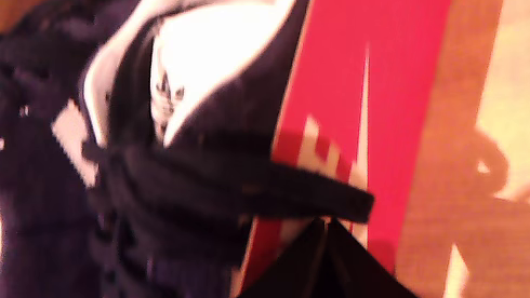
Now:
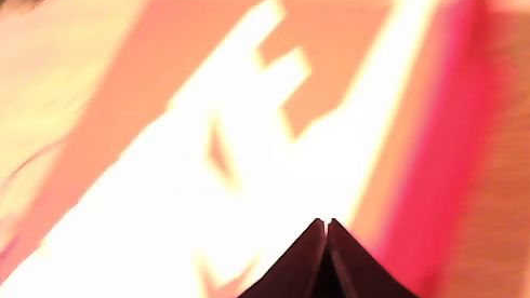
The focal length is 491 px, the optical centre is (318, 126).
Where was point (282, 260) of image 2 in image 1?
on the gripper
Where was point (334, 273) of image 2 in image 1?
on the gripper
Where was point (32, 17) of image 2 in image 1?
out of view
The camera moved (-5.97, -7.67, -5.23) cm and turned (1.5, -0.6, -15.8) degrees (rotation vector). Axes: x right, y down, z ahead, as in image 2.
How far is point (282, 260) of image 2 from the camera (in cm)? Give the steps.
Same point in image 1: it moves with the camera, so can't triangulate
Estimated depth: about 10.4 cm
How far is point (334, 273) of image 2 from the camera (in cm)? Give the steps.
Same point in image 1: it moves with the camera, so can't triangulate
Estimated depth: about 10.5 cm
